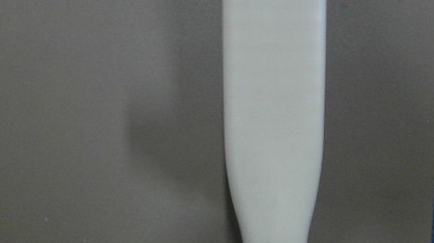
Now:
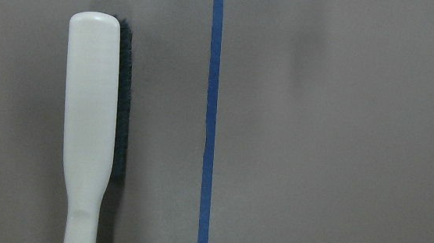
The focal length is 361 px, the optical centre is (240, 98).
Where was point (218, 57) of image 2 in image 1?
out of view
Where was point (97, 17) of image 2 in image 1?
out of view
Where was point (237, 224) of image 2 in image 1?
out of view
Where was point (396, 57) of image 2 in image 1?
out of view
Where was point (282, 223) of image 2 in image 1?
out of view
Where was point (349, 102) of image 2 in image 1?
out of view
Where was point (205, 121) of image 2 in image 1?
out of view
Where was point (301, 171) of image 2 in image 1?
out of view
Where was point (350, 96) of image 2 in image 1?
out of view
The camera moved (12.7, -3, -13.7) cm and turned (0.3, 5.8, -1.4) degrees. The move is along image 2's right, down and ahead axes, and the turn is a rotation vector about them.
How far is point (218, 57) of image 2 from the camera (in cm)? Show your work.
Same point in image 1: out of view, so can't triangulate
Depth ≈ 34.8 cm
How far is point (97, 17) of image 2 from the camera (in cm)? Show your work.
Same point in image 1: out of view, so can't triangulate
Depth ≈ 29.2 cm
